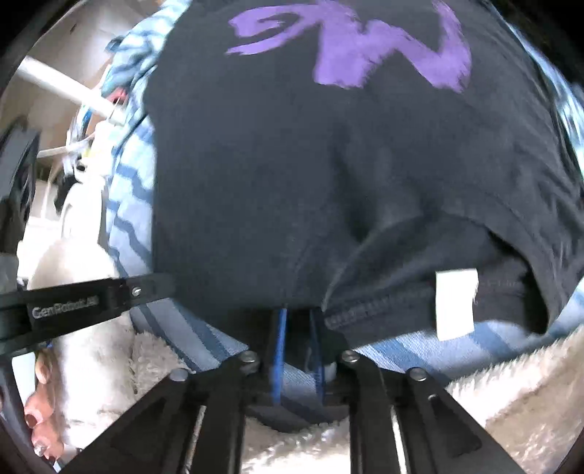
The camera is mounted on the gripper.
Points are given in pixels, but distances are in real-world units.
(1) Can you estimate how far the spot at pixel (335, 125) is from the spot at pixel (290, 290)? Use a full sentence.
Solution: The spot at pixel (290, 290) and the spot at pixel (335, 125) sit about 9.1 cm from each other.
